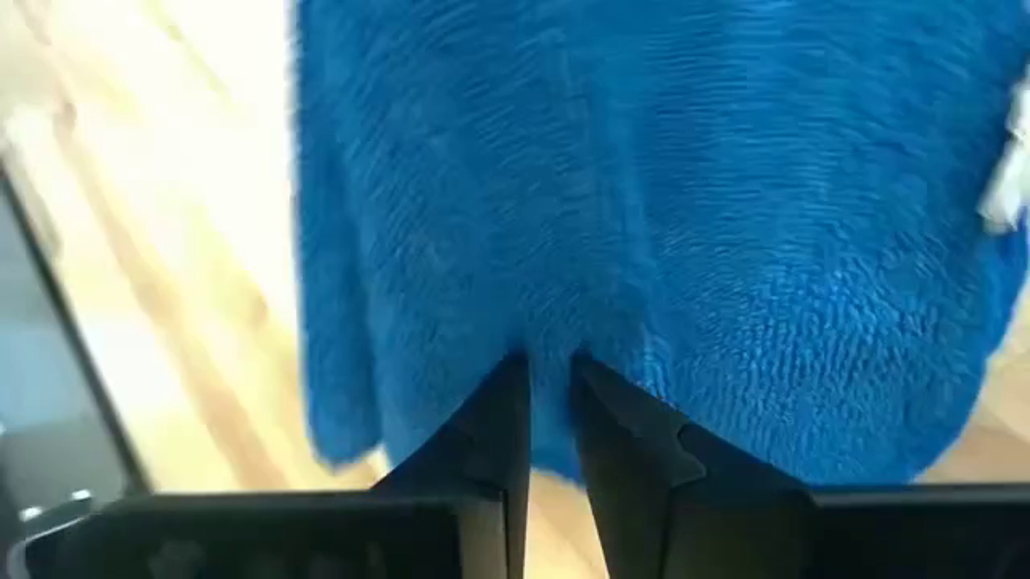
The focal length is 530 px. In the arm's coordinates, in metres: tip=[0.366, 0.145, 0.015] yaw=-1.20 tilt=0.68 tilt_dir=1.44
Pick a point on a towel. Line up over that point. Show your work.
Towel: at (676, 225)
Spot straight below the gripper: (573, 373)
Gap right in the image ≈ 0.019 m
Gap up in the image ≈ 0.031 m
Image right, in the arm's axes = (cos(yaw), sin(yaw)) = (cos(-1.20), sin(-1.20)) = (0.362, -0.932)
Image up, in the arm's axes = (-sin(yaw), cos(yaw)) = (0.932, 0.362)
Move = gap right × image right + gap up × image up = 0.019 × (0.362, -0.932) + 0.031 × (0.932, 0.362) = (0.036, -0.006) m
New position = tip + move = (0.366, 0.145) + (0.036, -0.006) = (0.402, 0.139) m
Distance to move = √(0.036² + (-0.006)²) = 0.036 m
Lined up before the move (within 0.02 m)? 0.036 ≥ 0.02, so no
